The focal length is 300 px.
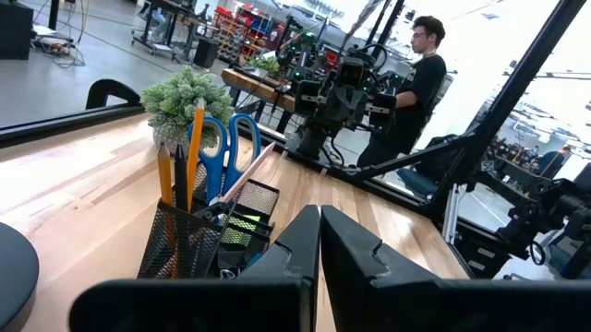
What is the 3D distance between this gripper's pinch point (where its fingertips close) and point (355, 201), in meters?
0.581

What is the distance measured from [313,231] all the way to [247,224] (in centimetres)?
34.7

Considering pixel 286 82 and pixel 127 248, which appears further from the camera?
pixel 286 82

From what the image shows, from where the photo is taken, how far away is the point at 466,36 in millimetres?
3997

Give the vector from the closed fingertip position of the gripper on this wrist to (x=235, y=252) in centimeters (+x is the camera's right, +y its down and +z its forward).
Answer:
(-8.2, 7.7, 23.3)

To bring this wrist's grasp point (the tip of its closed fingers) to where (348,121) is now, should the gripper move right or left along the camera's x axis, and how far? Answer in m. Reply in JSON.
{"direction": "right", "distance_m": 0.090}

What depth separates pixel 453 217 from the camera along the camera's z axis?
0.710 m

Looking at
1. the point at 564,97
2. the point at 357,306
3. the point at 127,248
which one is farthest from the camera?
the point at 564,97

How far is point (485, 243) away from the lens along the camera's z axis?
779mm

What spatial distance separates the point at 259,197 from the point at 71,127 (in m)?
0.313

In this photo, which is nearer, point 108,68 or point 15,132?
point 15,132

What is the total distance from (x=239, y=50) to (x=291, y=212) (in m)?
4.360

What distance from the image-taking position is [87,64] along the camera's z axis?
10.854 ft

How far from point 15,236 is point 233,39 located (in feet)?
15.322

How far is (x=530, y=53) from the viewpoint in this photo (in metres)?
0.639

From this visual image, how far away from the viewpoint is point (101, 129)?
19.40 inches

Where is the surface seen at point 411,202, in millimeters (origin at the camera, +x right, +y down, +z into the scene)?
(299, 89, 785)

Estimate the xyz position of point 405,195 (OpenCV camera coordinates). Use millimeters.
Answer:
(299, 73, 825)

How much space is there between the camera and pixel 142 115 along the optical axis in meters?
0.615

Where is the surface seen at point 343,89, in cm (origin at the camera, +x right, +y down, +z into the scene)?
(8.9, -15.1, 57.3)

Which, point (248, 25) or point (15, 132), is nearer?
point (15, 132)

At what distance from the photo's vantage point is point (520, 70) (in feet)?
2.137

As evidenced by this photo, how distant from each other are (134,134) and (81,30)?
13.718ft

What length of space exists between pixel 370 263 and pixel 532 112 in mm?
4742

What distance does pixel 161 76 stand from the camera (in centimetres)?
390.2

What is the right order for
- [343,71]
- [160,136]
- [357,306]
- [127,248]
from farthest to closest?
[343,71]
[160,136]
[127,248]
[357,306]

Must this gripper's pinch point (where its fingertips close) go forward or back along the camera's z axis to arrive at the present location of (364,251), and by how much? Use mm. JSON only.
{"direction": "back", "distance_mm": 40}
